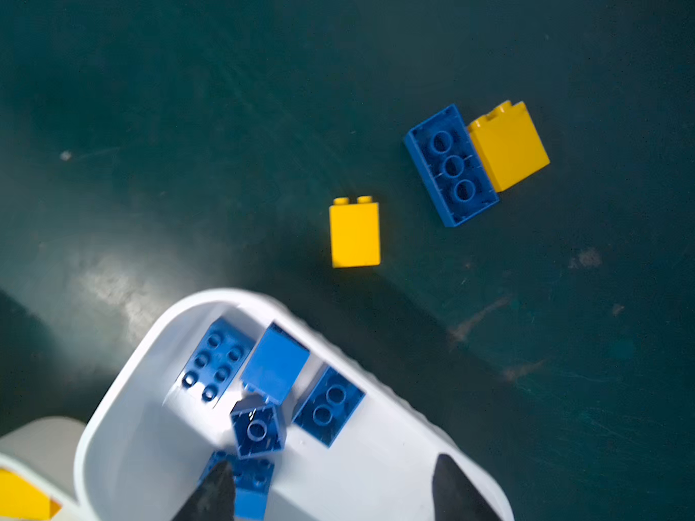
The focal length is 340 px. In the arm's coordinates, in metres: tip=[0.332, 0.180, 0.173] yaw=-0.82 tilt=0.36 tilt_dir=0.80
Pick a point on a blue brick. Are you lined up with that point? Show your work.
Blue brick: pixel (437, 143)
Where the gripper would land: (324, 363)
Error right in the picture ≈ 0.071 m
Error up in the picture ≈ 0.121 m
Picture right, in the arm's axes = (cos(yaw), sin(yaw)) = (cos(-0.82), sin(-0.82)) = (0.682, -0.731)
Picture up, in the arm's axes = (-sin(yaw), cos(yaw)) = (0.731, 0.682)
Move = error right · picture right + error up · picture up = 0.071 · (0.682, -0.731) + 0.121 · (0.731, 0.682) = (0.137, 0.031) m
Goal = tip + move = (0.332, 0.180) + (0.137, 0.031) = (0.469, 0.211) m
Length of the move = √(0.137² + 0.031²) = 0.140 m
Lined up (within 0.02 m)? 0.140 ≥ 0.02, so no
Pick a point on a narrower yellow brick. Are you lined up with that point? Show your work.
Narrower yellow brick: pixel (23, 501)
Where the gripper would land: (324, 363)
Error right in the picture ≈ -0.209 m
Error up in the picture ≈ -0.105 m
Picture right, in the arm's axes = (cos(yaw), sin(yaw)) = (cos(-0.82), sin(-0.82)) = (0.682, -0.731)
Picture up, in the arm's axes = (-sin(yaw), cos(yaw)) = (0.731, 0.682)
Move = error right · picture right + error up · picture up = -0.209 · (0.682, -0.731) + (-0.105) · (0.731, 0.682) = (-0.219, 0.081) m
Goal = tip + move = (0.332, 0.180) + (-0.219, 0.081) = (0.113, 0.261) m
Length of the move = √((-0.219)² + 0.081²) = 0.233 m
Lined up (within 0.02 m)? 0.233 ≥ 0.02, so no
